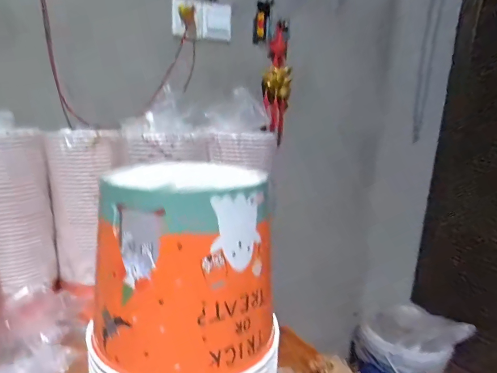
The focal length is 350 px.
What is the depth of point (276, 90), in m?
1.04
